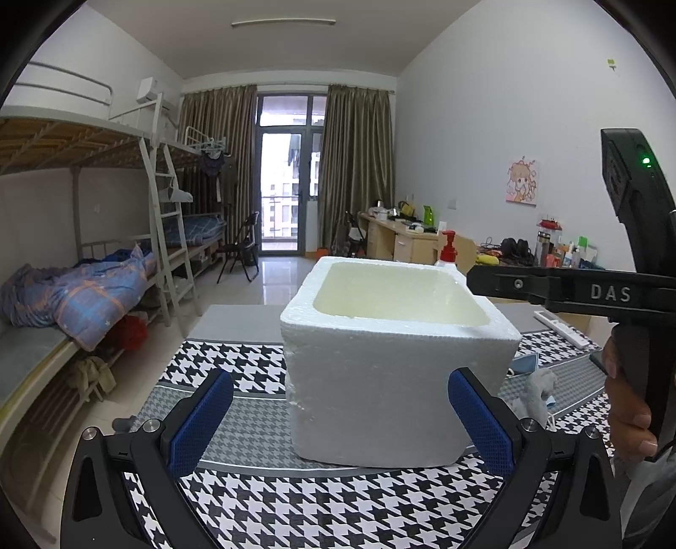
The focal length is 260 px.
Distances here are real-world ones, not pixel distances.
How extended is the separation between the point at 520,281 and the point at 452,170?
98.31 inches

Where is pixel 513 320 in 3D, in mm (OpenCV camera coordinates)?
(429, 65, 541)

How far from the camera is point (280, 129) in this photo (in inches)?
129.96

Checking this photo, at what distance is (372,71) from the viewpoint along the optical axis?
115.47 inches

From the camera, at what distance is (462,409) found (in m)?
0.091

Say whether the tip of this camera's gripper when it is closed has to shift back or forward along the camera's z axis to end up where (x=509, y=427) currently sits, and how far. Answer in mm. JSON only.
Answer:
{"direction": "back", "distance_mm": 68}

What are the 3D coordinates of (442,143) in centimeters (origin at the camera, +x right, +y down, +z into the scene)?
(104.3, -155.1, 220.2)

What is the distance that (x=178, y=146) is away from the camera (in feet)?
5.500

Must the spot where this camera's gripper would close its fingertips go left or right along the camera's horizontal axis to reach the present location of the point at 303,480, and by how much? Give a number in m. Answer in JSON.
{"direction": "left", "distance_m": 0.035}

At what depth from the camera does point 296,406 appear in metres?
0.188

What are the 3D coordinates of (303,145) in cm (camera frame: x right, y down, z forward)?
(-55.7, -223.5, 344.1)

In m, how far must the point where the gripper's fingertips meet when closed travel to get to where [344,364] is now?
0.040

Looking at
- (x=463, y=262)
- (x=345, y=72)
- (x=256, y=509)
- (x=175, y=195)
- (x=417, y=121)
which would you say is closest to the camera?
(x=256, y=509)

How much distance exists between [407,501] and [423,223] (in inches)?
111.87

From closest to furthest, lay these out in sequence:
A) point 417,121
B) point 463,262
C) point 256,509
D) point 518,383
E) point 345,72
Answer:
point 256,509 < point 518,383 < point 463,262 < point 417,121 < point 345,72

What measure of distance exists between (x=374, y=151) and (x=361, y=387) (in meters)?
3.975

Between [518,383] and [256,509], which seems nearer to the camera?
[256,509]

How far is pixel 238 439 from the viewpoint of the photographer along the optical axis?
0.235m

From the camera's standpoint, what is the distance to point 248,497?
0.563ft

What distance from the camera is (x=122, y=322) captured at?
125.0 centimetres

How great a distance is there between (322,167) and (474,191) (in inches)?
90.98

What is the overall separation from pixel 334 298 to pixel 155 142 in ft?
6.407

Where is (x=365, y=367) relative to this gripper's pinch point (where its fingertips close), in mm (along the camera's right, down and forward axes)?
(17, 14, 38)

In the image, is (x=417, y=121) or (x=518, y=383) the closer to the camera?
(x=518, y=383)

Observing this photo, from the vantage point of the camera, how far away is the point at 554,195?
103.8cm

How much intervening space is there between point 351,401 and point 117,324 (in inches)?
70.31

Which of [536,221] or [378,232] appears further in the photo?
[378,232]
